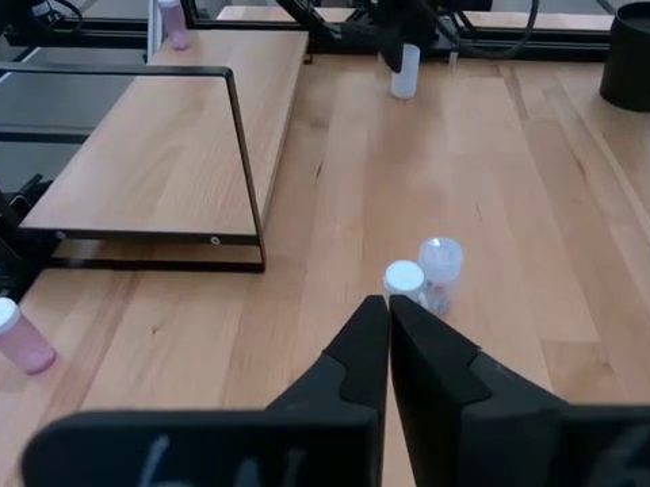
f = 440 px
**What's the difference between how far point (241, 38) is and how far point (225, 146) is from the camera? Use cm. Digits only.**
18.0

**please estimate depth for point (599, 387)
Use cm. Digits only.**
30.0

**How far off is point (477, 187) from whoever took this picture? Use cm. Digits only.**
45.4

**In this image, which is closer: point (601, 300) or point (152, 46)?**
point (601, 300)

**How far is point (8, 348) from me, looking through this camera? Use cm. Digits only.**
30.4

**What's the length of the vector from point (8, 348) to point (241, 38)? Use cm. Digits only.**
49.0

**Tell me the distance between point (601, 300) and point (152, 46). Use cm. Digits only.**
65.2

